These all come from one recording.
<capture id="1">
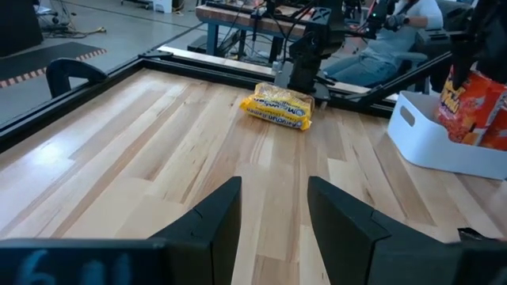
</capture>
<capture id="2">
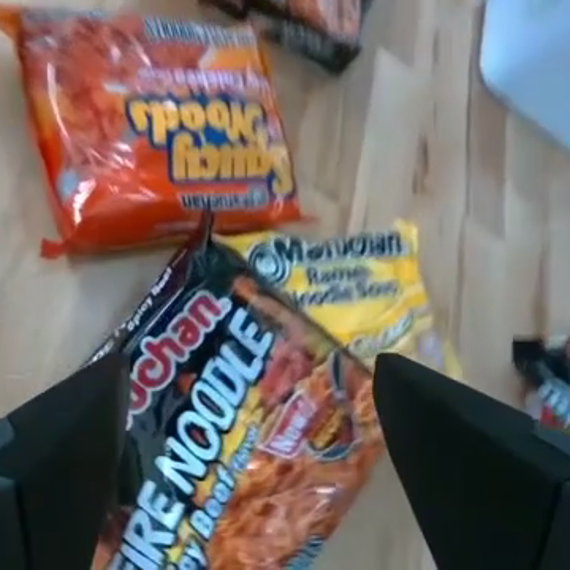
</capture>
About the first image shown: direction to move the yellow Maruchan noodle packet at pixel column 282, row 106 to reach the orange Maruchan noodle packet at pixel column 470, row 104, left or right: right
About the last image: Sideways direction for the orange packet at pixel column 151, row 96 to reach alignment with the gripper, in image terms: right.
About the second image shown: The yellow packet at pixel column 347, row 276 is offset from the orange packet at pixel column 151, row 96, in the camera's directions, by 94 millimeters to the right, 80 millimeters down and 25 millimeters forward.
